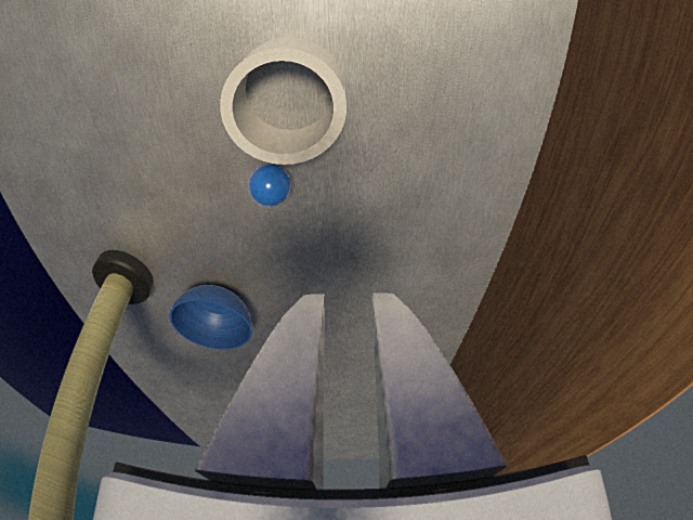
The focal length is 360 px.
What distance separates the bowl at (211, 317) from the camera? Answer: approx. 48.4 cm
Depth to the ball at (269, 185), please. Answer: approx. 30.6 cm
Judge whether the spot at pixel (270, 321) lies more than 20 cm away from the camera. Return a boolean. Answer: true
